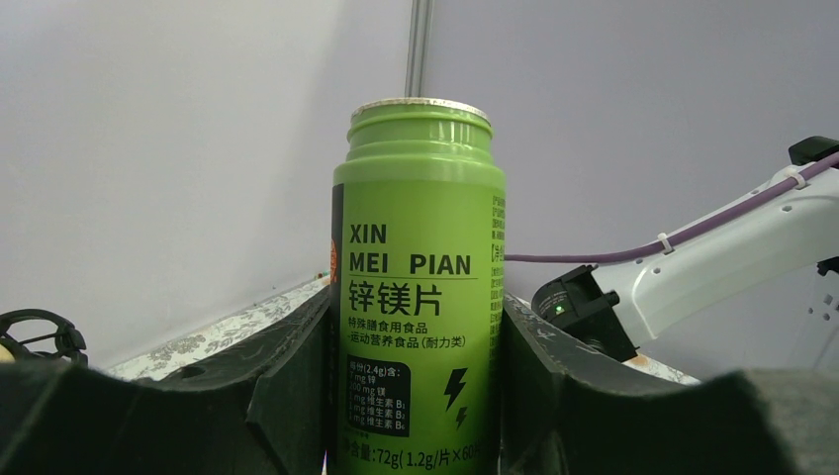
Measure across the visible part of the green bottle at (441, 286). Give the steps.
Real span ≈ 4.4 cm
Edges: (331, 285), (502, 288)
Span in pixels = √((502 − 331)² + (288 − 285)²) = 171 px
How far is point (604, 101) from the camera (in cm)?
73.5
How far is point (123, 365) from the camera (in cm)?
62.1
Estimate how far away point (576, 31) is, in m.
0.731
